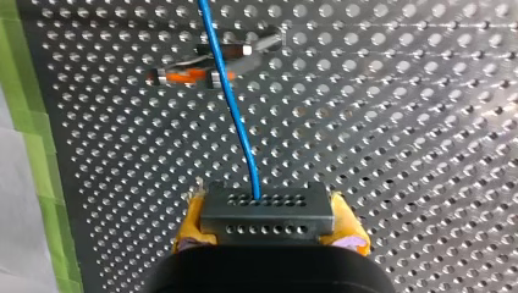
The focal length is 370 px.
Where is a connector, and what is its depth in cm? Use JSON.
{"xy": [265, 211], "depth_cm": 11.4}
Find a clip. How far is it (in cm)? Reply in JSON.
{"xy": [202, 68], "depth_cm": 15.9}
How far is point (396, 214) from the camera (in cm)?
33.3
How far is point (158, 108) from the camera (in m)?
0.355
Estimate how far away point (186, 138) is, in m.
0.360
